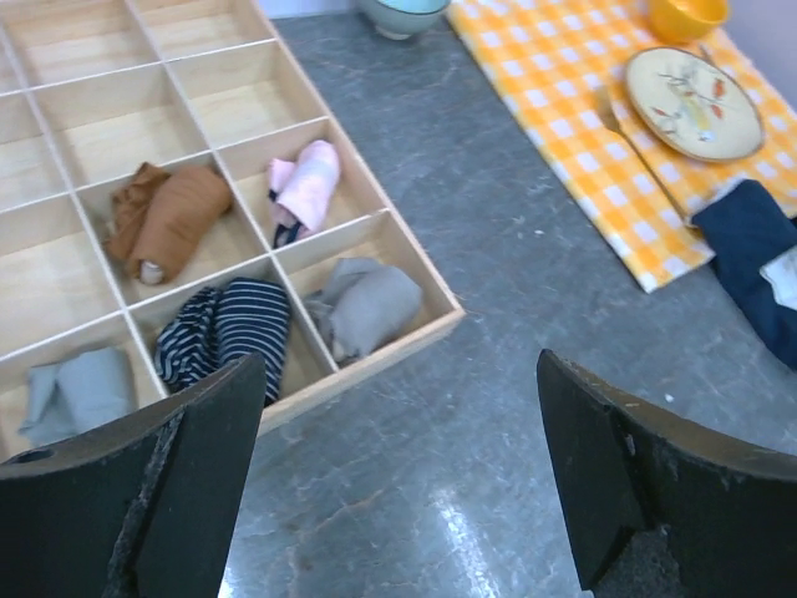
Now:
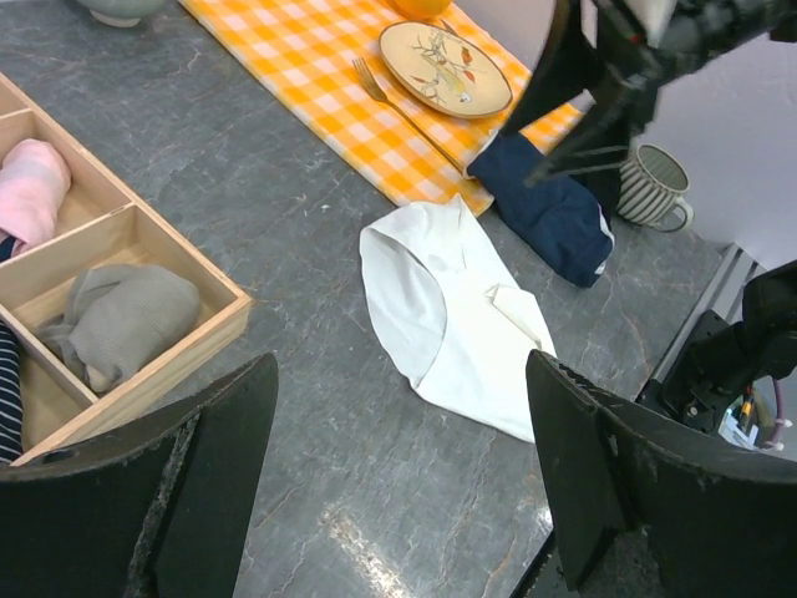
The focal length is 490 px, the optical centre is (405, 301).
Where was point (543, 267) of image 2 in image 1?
[752, 338]
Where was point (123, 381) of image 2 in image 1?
[358, 360]
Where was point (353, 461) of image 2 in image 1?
[516, 478]
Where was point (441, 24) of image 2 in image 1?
[697, 50]
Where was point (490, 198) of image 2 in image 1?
[709, 253]
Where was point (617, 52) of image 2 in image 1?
out of view
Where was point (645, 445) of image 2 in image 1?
on the gripper
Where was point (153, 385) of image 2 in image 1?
[375, 366]
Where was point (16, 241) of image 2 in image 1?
[301, 226]
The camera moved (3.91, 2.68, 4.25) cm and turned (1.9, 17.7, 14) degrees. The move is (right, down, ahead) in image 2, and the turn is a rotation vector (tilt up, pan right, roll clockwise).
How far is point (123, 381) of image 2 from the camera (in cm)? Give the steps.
Match in image 1: (358, 360)
Lens distortion: small
Without the rotation = (358, 360) rotated by (-1.9, -17.7, -14) degrees = (216, 412)
Disparity in x = 216 - 123 = 93 px
Pixels from centre = 216 - 405 = -189 px
Depth = (focal length * move right - pixels from centre * move ahead) / disparity = (490 * 3.91 - (-189) * 4.25) / 93 = (1915.9 - (-803.25)) / 93 = 2719.15 / 93 = 29.2 cm
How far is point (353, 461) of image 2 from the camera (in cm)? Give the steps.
Match in image 1: (516, 478)
Lens distortion: small
Without the rotation = (516, 478) rotated by (-1.9, -17.7, -14) degrees = (405, 477)
Disparity in x = 405 - 353 = 52 px
Pixels from centre = 405 - 405 = 0 px
Depth = (focal length * move right - pixels from centre * move ahead) / disparity = (490 * 3.91 - 0 * 4.25) / 52 = (1915.9 - 0) / 52 = 1915.9 / 52 = 36.8 cm
